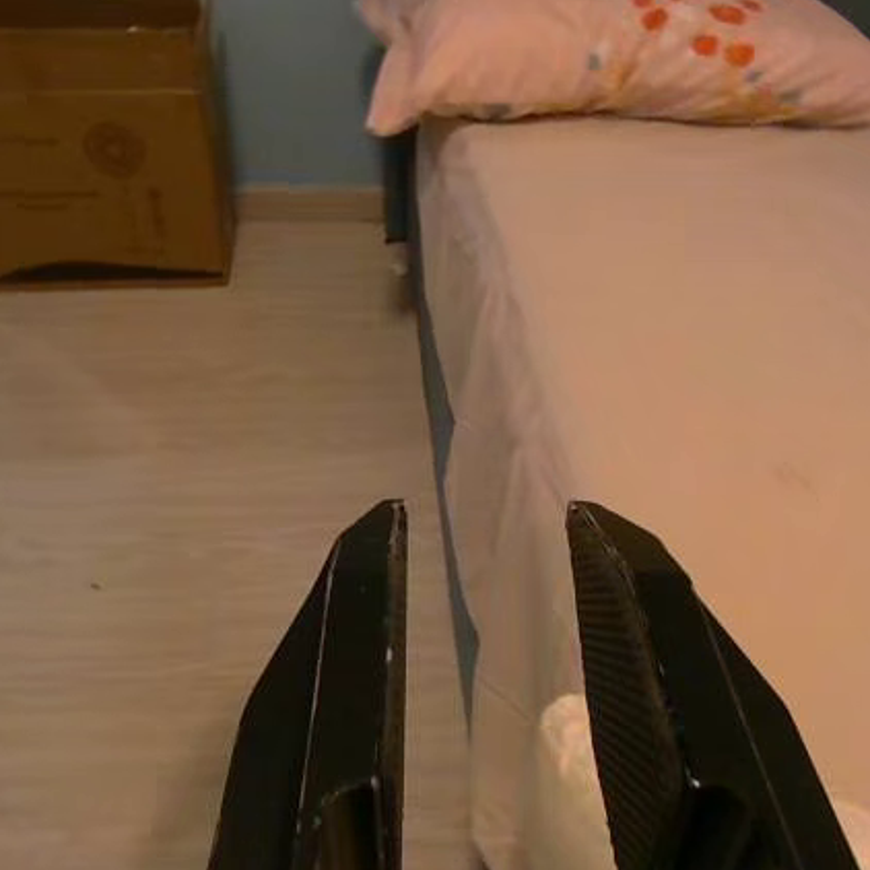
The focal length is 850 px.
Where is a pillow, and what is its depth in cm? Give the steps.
Location: (627, 27)
Endpoints: (378, 38), (857, 29)
Apparent size = √((857 − 378)² + (38 − 29)²) = 479 px
Physical size ≈ 56.6 cm
Depth = focal length × physical size / apparent size = 850 × 56.6 / 479 = 100.4 cm
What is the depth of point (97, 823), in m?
0.797
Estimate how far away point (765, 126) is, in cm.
97.5
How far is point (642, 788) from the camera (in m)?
0.078
